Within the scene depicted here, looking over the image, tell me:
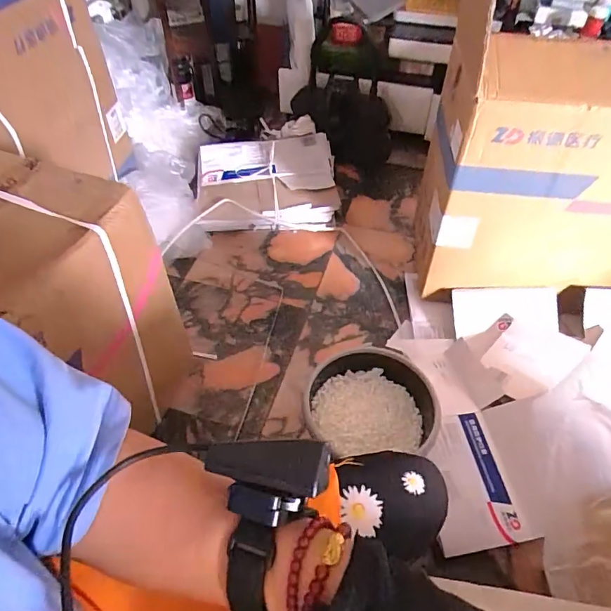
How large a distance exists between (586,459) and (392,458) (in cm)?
25.8

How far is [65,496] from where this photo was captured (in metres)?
0.279

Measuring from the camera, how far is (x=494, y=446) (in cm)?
92.9

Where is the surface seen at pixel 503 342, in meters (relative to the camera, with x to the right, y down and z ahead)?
(0.487, 0.091, 1.111)

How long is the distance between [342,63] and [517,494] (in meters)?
1.318

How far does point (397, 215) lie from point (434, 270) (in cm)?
38.3

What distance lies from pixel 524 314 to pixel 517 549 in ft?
1.799

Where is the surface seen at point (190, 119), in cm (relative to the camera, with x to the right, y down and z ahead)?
(-40.4, -65.4, 159.3)

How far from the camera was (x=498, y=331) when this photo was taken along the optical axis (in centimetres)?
114.4

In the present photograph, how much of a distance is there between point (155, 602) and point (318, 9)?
5.939 ft

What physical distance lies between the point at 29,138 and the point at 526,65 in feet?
3.378

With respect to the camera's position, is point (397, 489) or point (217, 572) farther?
point (397, 489)

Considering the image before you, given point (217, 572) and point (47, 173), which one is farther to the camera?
point (47, 173)

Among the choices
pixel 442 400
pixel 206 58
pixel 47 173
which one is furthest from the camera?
pixel 206 58

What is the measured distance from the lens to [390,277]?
4.448 ft

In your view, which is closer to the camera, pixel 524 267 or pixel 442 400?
pixel 442 400

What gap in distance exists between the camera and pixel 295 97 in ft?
5.296

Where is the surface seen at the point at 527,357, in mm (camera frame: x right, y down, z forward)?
(535, 126, 1088)

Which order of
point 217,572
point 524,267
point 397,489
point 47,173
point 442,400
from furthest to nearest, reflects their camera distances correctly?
point 524,267
point 442,400
point 47,173
point 397,489
point 217,572

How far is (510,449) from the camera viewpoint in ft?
2.993

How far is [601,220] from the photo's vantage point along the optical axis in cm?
100.9

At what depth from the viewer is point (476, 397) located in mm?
992

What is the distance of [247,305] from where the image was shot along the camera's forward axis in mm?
1258
